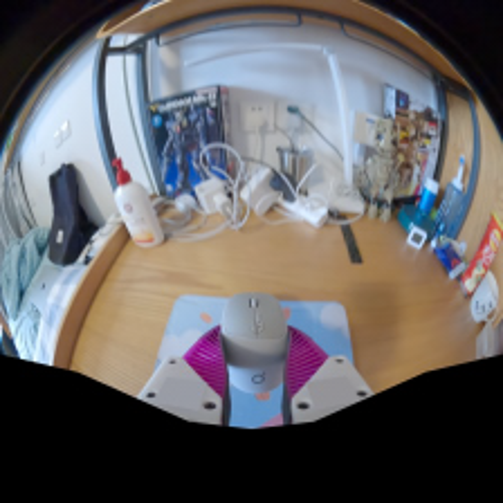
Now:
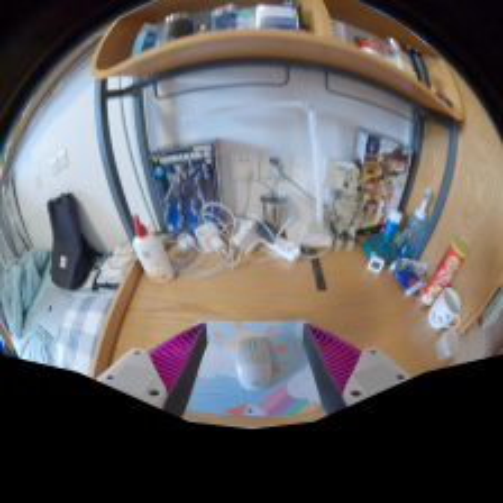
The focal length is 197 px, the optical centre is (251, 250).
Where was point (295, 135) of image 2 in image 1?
[315, 84]
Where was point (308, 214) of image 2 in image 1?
[334, 176]
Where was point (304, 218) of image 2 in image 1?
[330, 179]
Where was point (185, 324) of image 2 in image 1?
[166, 300]
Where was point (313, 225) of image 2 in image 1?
[341, 187]
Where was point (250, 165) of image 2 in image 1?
[264, 113]
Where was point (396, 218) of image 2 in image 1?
[433, 188]
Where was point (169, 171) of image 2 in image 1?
[168, 120]
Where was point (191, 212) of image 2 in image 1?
[193, 166]
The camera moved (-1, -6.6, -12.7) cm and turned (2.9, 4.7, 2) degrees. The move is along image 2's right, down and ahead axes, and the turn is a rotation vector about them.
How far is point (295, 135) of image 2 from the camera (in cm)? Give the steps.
Match in image 1: (315, 84)
Lens distortion: too large to triangulate
Estimated depth ≈ 48.0 cm
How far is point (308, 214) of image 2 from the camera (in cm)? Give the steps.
Match in image 1: (334, 176)
Lens distortion: too large to triangulate
Estimated depth ≈ 64.2 cm
